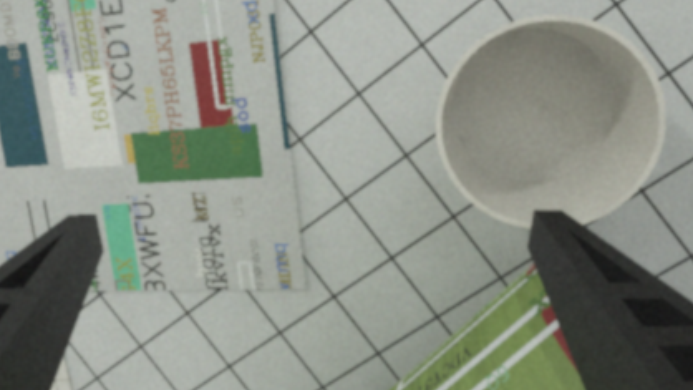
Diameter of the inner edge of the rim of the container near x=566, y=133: 1.5 inches
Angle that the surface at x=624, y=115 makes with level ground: 85 degrees
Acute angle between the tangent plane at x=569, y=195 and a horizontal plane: 86 degrees
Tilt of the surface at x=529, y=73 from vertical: 90 degrees
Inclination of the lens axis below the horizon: 72 degrees
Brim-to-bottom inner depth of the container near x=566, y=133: 1.1 inches
